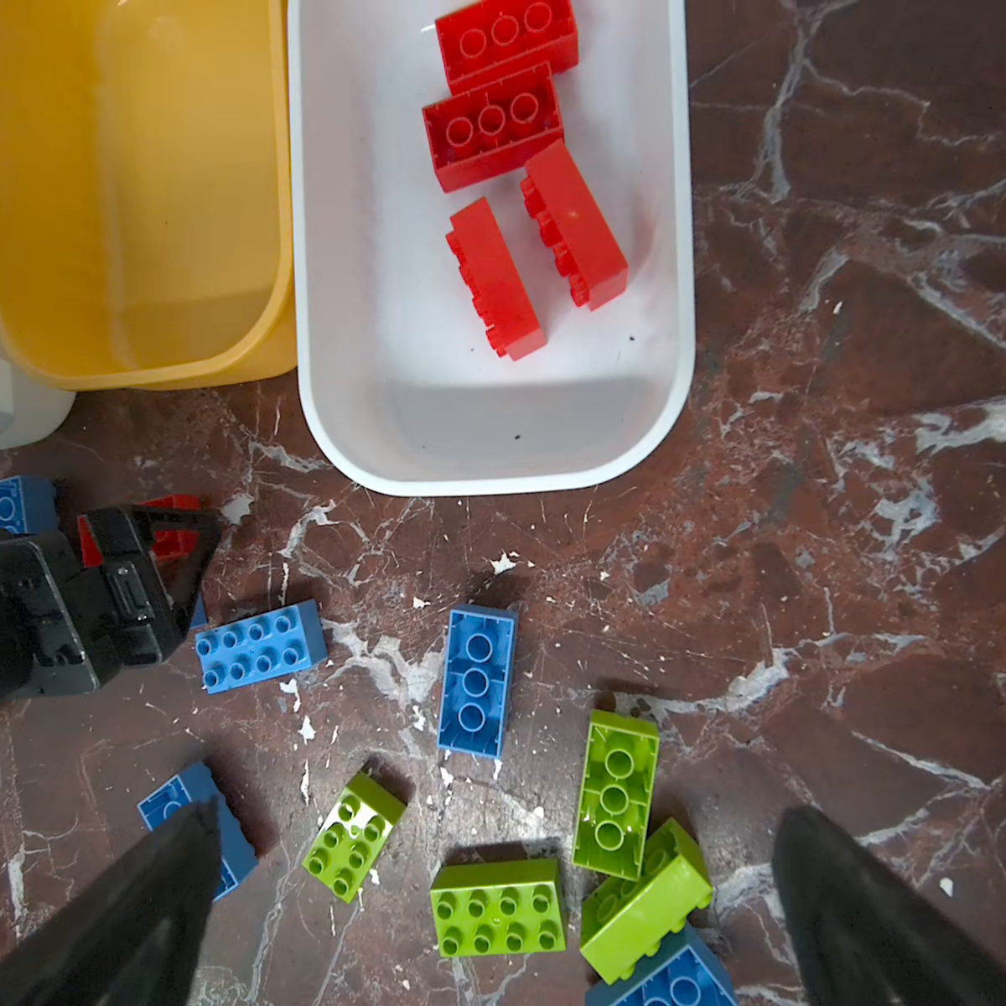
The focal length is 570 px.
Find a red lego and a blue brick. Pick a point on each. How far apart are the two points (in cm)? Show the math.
Red lego: at (490, 127), depth ≈ 27.7 cm
Blue brick: at (250, 651), depth ≈ 30.3 cm
Offset in the image plane ≈ 27.7 cm
Depth offset = 30.3 − 27.7 = 2.6 cm
Total distance = √(offset in the image plane² + depth offset²) = √(27.7² + 2.6²) = 27.8 cm
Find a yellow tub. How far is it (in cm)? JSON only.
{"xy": [132, 95], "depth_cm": 33.2}
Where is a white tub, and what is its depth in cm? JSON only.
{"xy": [434, 417], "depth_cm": 29.8}
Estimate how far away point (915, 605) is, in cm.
25.8
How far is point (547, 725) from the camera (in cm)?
29.1
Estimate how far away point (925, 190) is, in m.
0.257
